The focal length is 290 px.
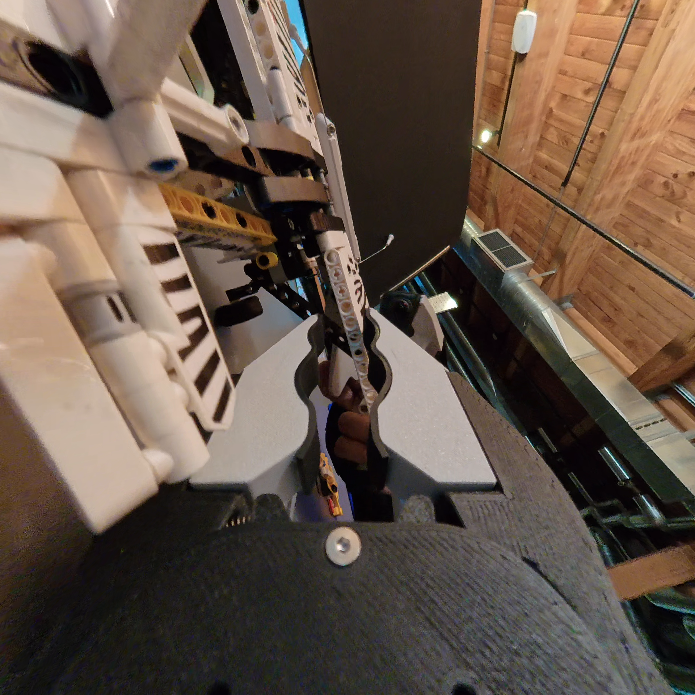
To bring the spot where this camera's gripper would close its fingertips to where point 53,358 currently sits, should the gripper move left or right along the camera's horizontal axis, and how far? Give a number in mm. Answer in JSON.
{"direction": "left", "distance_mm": 37}

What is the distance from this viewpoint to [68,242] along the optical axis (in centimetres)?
4.0

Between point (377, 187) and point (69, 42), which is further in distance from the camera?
point (377, 187)

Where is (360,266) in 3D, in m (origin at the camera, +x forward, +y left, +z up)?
(0.528, -0.023, 0.147)

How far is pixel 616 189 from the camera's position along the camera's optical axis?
239.2 cm

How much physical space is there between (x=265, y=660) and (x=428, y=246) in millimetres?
660

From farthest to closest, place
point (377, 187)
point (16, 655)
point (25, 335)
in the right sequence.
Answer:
point (377, 187) > point (16, 655) > point (25, 335)

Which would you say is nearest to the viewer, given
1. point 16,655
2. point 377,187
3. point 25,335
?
point 25,335

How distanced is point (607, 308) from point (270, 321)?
12.726 ft

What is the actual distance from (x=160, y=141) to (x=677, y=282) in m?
2.789

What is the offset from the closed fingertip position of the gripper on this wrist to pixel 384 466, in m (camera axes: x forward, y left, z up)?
(-0.081, -0.009, -0.044)

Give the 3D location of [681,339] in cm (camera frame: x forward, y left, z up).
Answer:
(209.4, -239.9, 5.9)

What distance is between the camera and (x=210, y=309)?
0.642 feet

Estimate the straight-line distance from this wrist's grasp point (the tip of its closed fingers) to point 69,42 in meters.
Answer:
0.121

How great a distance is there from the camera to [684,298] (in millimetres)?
2326

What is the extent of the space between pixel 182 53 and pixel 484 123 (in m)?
4.837

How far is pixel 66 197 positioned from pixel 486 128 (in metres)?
5.137

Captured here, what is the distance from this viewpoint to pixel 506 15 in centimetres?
307.5

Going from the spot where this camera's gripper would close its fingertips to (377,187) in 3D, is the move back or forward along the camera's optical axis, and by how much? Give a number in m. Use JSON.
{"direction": "forward", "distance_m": 0.304}

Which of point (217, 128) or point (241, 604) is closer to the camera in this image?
point (241, 604)

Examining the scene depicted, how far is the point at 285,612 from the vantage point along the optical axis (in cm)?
4.3

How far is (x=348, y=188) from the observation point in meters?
0.426

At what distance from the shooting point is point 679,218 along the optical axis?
220.1cm

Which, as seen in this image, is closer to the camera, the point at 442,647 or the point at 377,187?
the point at 442,647

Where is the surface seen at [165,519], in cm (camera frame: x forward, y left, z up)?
(5.8, 3.6, -3.4)

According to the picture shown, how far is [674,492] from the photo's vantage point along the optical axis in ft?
6.645

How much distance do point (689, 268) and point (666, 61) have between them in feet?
4.601
